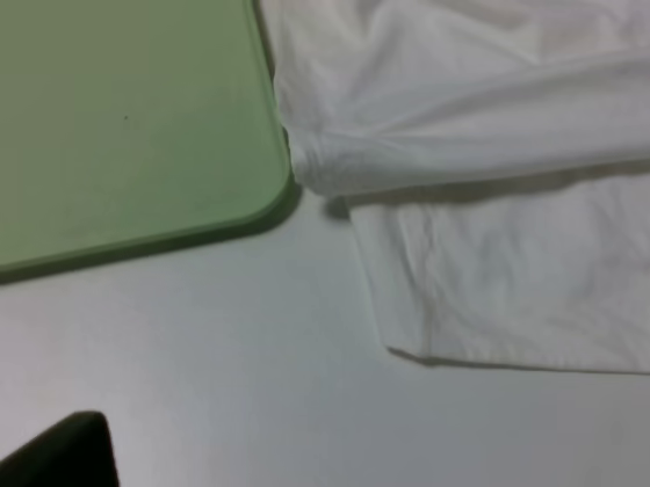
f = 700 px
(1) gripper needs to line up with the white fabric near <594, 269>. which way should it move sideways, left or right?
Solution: Right.
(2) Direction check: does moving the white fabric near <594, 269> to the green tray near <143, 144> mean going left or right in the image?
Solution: Left.
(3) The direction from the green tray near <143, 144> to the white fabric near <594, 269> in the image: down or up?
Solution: Down.
